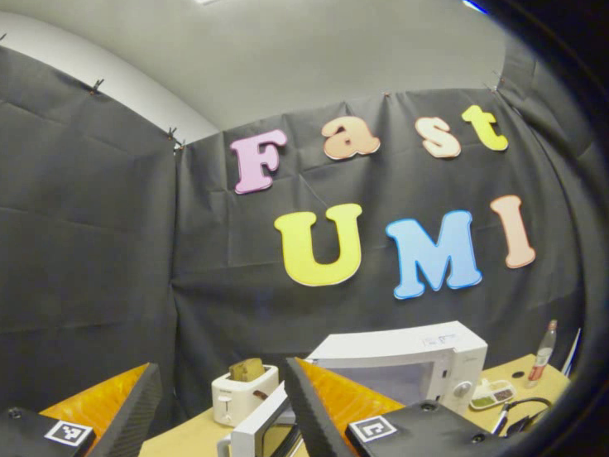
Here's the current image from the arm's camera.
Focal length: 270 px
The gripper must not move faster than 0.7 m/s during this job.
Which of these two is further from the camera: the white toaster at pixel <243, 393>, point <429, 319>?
point <429, 319>

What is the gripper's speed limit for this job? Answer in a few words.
0.7 m/s

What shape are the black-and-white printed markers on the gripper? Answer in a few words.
Square

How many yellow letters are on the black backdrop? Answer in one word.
Two

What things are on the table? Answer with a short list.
Toaster, microwave, bottle, small dish, black cable

